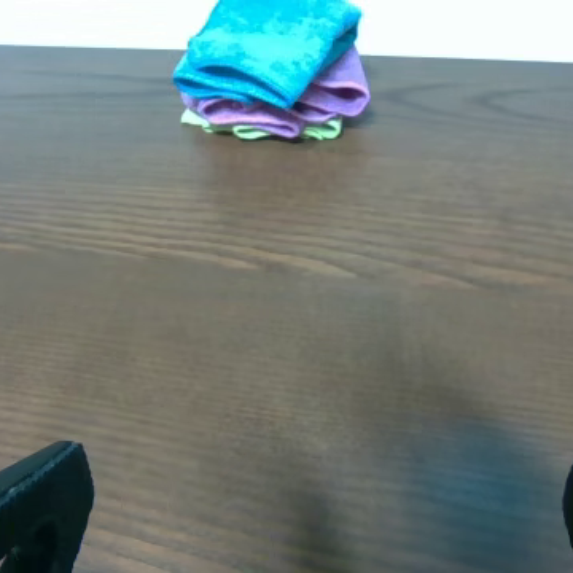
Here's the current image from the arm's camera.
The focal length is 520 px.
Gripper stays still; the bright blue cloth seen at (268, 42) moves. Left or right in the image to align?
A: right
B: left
A
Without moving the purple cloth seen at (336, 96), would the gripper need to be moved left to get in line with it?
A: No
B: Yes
A
